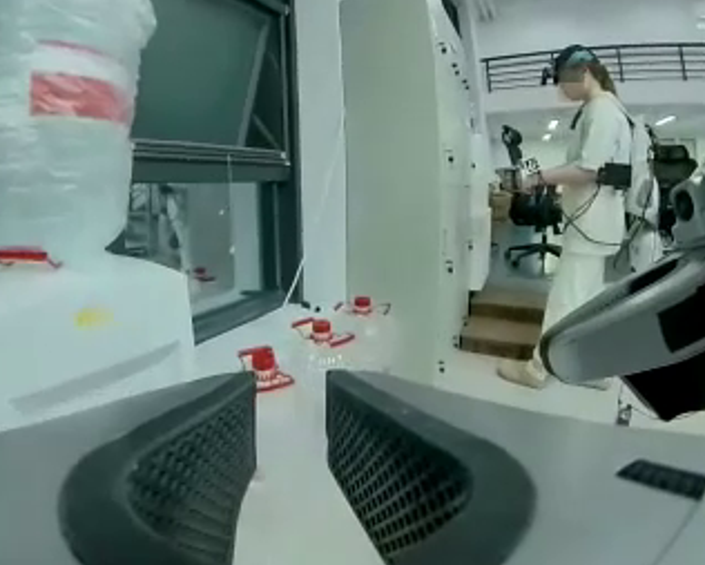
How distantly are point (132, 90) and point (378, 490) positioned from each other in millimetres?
589

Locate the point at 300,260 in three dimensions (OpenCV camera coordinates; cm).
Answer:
(-28.2, -11.7, 181.2)

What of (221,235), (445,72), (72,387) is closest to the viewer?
(72,387)

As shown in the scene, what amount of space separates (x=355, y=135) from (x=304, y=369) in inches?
42.36

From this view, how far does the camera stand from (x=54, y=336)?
12.91 inches

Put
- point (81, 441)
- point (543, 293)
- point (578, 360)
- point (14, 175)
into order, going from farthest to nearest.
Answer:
point (543, 293) → point (14, 175) → point (578, 360) → point (81, 441)

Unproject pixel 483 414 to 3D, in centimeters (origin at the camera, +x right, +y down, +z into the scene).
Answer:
(3.0, 3.0, 7.6)

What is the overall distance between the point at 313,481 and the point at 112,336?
1.038 metres

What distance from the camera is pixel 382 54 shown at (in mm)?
1350

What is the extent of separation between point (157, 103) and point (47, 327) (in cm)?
108.7

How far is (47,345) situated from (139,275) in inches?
6.52

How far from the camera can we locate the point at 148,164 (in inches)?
37.72

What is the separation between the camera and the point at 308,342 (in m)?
1.228

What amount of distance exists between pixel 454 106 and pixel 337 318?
3.922 ft

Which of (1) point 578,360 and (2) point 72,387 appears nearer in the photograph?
(1) point 578,360

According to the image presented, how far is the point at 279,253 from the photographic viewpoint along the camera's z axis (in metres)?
1.866

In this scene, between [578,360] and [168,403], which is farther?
[578,360]

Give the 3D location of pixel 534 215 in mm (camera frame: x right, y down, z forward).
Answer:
(1938, -639, 3389)

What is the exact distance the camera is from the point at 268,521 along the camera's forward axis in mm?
977

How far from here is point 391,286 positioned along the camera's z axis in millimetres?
1618

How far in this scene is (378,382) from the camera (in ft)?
0.328

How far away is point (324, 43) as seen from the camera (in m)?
1.446

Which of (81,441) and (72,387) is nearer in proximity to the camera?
(81,441)
